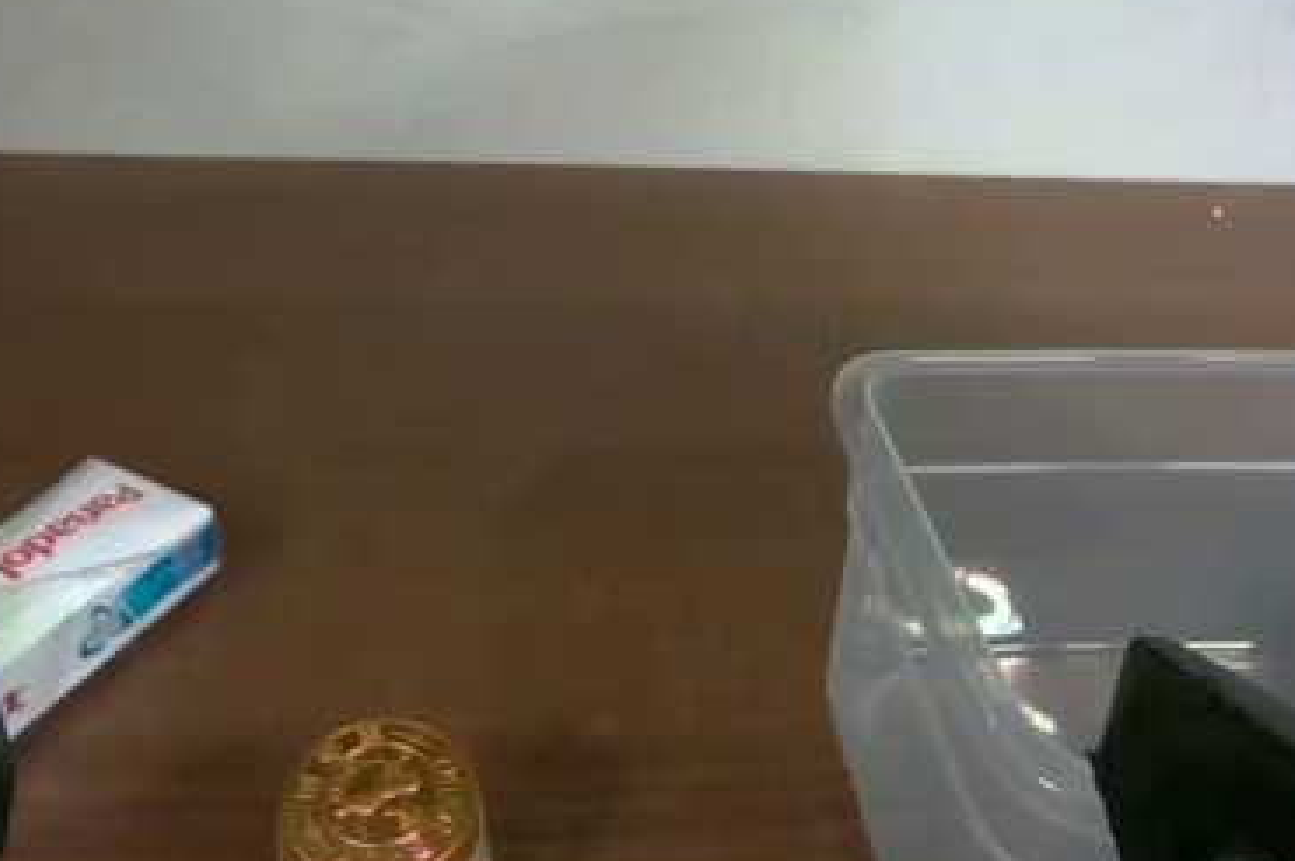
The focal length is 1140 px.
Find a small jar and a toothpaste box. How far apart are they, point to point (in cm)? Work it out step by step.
Small jar: pixel (379, 831), depth ≈ 21.9 cm
Toothpaste box: pixel (47, 596), depth ≈ 29.9 cm
Gap in the image plane ≈ 10.4 cm
Depth gap = 29.9 - 21.9 = 8.0 cm
Total distance = √(gap in the image plane² + depth gap²) = √(10.4² + 8.0²) = 13.1 cm
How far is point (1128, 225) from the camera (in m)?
0.609
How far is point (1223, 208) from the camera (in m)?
0.633
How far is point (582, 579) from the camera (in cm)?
35.5
